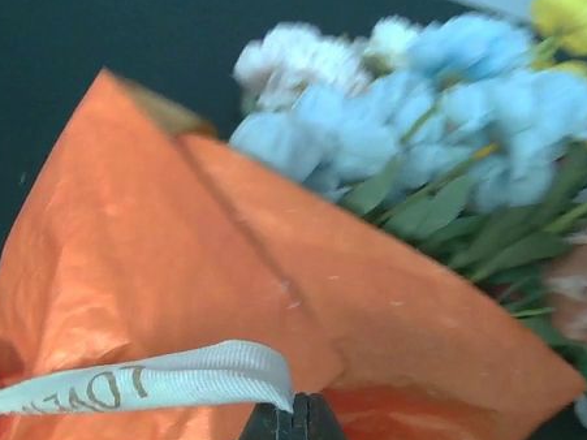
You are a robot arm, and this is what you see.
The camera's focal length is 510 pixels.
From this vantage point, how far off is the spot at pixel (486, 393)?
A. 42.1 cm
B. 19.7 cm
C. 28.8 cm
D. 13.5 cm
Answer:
B
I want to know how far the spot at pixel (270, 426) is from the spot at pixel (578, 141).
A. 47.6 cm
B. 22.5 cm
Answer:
B
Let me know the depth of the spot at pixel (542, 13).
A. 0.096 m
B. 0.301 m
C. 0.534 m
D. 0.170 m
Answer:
B
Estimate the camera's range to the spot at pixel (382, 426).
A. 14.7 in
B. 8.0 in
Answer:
B
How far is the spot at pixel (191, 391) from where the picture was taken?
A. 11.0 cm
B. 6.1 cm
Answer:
A
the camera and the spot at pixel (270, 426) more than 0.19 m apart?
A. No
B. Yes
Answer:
A
